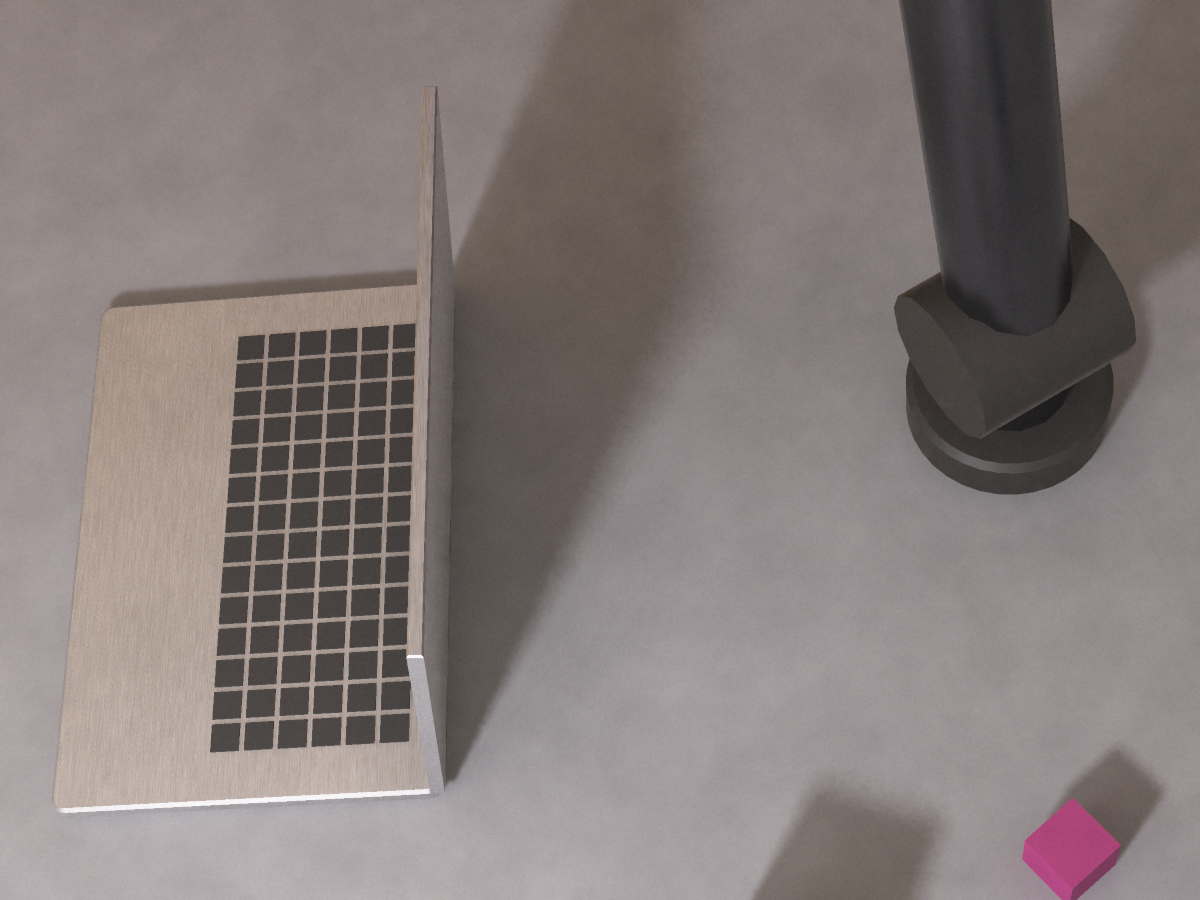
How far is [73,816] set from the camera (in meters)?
1.24

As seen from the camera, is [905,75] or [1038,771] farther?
[905,75]

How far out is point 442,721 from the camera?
3.919 ft

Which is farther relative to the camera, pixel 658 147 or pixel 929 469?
pixel 658 147

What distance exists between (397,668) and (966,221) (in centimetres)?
40.1

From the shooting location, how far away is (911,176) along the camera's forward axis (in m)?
1.36

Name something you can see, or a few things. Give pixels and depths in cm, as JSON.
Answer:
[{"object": "block", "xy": [1070, 851], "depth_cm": 113.3}]

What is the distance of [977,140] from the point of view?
1.05 meters

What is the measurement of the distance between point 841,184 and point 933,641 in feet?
0.99

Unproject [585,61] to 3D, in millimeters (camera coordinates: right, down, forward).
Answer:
(-9, -247, 1434)

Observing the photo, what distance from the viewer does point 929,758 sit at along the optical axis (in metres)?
1.20

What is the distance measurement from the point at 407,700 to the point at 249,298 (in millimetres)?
286

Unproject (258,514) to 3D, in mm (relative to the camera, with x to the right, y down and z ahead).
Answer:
(-197, 37, 1301)

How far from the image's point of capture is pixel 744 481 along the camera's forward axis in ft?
4.22

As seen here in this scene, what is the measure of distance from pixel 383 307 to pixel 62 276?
0.21 metres

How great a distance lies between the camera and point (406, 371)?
133.2 cm

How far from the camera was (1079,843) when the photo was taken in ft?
3.72
